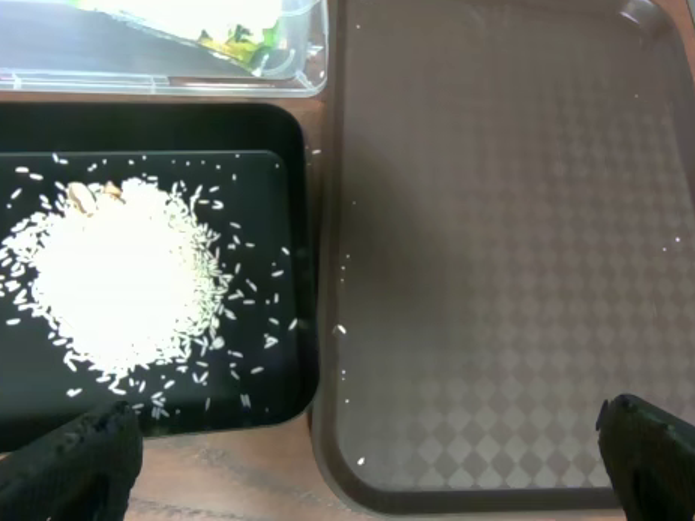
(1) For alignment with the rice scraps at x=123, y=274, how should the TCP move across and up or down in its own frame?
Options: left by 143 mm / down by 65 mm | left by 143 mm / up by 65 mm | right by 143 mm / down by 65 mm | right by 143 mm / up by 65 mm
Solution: left by 143 mm / down by 65 mm
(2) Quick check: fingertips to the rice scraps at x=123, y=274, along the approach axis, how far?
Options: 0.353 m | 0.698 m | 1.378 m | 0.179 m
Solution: 0.179 m
